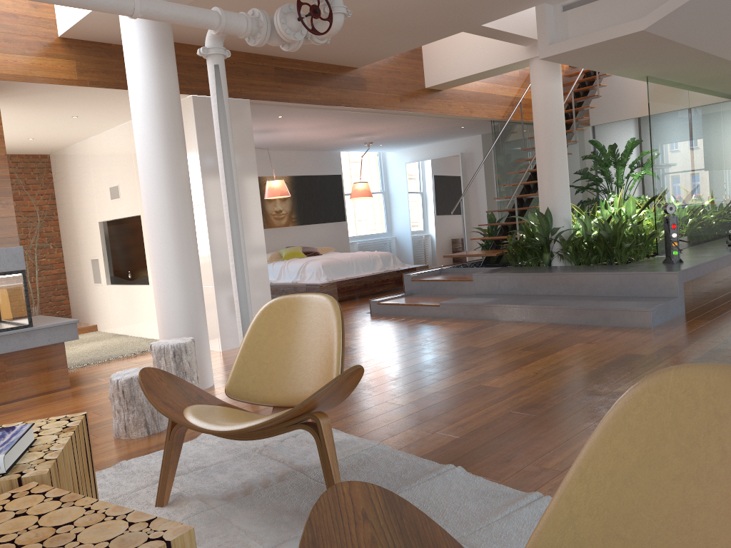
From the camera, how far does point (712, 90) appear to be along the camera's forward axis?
8.03m

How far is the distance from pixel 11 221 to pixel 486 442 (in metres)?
3.65

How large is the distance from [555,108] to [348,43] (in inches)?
90.4

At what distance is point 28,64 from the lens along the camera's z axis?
15.0 feet

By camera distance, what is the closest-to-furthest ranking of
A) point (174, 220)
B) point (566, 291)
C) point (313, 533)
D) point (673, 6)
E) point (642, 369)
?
point (313, 533) < point (642, 369) < point (174, 220) < point (673, 6) < point (566, 291)

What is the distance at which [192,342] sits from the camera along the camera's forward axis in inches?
154

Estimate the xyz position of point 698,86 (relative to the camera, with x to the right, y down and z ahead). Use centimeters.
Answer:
(402, -226, 765)

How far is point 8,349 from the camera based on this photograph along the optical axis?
4458 millimetres

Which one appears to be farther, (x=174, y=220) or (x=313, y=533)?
(x=174, y=220)

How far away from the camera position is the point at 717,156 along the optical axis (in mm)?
8174

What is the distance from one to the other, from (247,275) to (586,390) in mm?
2090

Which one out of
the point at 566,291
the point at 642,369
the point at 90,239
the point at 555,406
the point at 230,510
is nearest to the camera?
the point at 230,510

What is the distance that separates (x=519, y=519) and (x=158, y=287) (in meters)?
2.96

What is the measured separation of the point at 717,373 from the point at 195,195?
16.8 ft

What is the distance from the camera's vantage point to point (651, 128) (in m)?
6.67

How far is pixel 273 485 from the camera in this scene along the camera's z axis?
256 centimetres

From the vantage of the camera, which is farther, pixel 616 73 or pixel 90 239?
pixel 90 239

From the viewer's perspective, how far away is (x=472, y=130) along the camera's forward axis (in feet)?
34.2

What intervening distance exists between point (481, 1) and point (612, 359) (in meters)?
3.00

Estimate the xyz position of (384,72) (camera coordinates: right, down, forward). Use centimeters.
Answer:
(21, -229, 718)

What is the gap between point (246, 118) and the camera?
19.3ft

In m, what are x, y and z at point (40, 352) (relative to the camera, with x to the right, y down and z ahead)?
(-2.37, 0.58, 4.62)
